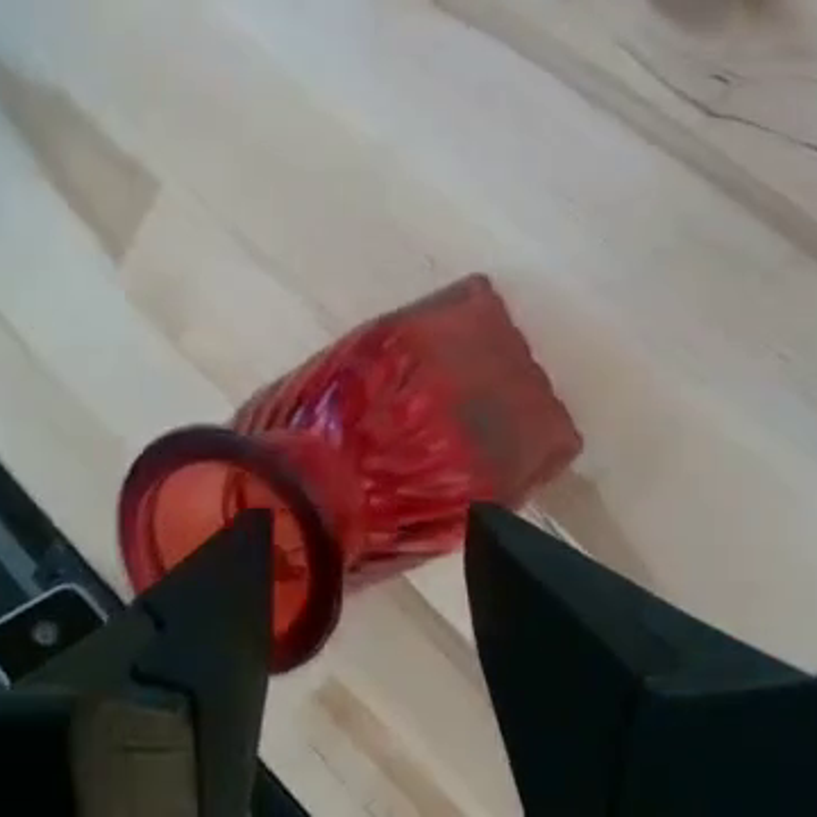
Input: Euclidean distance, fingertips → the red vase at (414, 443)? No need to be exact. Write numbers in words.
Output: Two centimetres.
